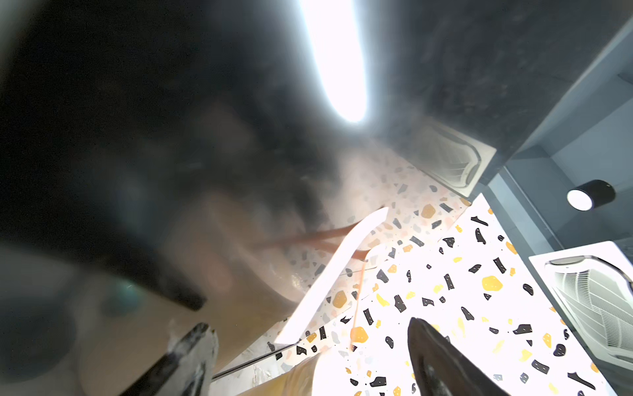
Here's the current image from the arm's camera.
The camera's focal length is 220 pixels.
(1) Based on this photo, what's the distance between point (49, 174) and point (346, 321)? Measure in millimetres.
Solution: 927 mm
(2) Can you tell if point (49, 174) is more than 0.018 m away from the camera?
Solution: Yes
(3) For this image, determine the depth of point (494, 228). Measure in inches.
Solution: 31.6 in
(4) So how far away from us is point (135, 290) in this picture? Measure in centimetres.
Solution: 6.6 cm
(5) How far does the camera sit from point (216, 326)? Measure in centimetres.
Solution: 11.1 cm
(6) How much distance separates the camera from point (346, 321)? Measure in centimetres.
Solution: 84.7 cm
